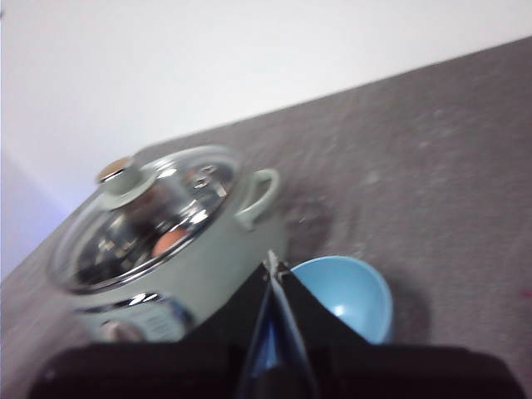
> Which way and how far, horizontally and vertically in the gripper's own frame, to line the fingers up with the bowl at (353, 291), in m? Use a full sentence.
The sideways and vertical offset from the gripper's axis to the bowl at (353, 291) is 0.074 m right and 0.129 m down.
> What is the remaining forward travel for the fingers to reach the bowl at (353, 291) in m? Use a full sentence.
The axial distance from the jaws to the bowl at (353, 291) is 0.170 m.
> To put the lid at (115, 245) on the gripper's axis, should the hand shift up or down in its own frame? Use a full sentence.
To aim directly at the lid at (115, 245), the end effector must shift, in its own frame, down.
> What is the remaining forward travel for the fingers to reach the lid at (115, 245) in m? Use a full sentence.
The axial distance from the jaws to the lid at (115, 245) is 0.306 m.
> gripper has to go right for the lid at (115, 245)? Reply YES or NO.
NO
